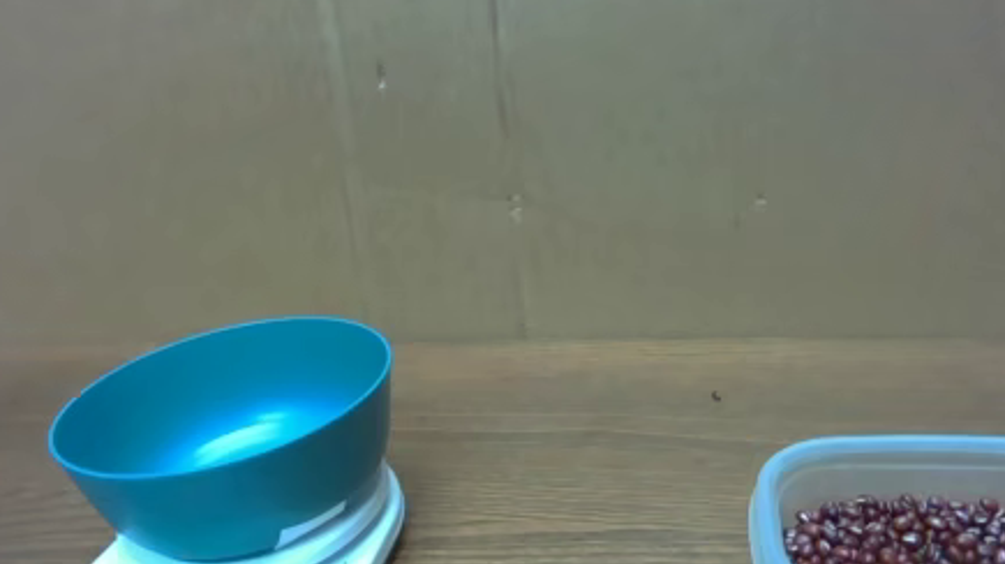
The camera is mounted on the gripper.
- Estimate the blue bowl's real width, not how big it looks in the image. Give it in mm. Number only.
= 138
